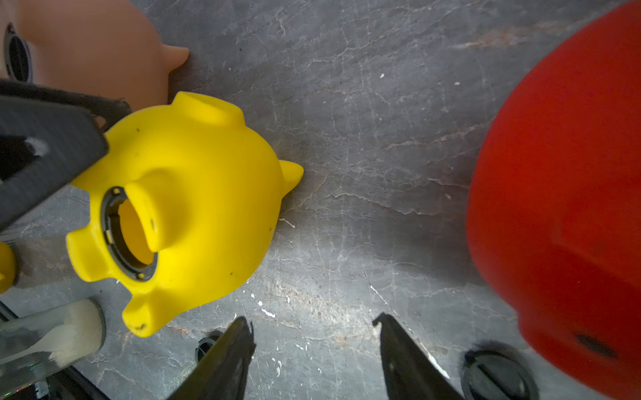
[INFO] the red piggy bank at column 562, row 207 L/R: Right.
